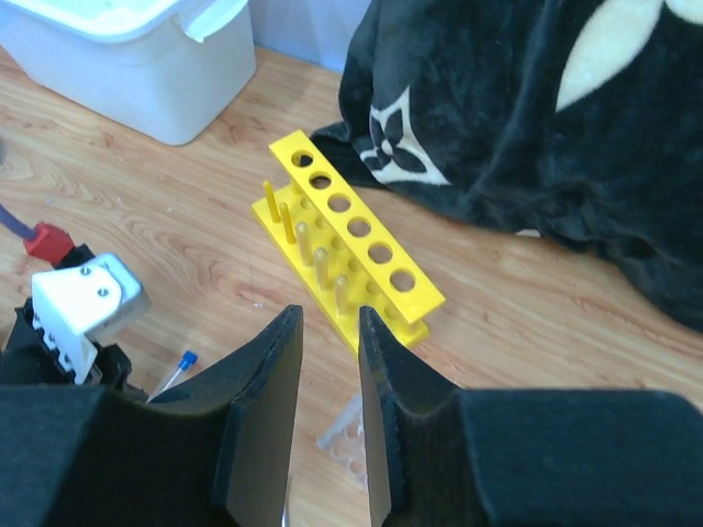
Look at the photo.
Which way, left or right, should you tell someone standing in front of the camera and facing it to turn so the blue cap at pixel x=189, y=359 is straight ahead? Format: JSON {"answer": "right"}
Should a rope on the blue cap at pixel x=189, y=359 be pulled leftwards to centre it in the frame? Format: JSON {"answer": "no"}
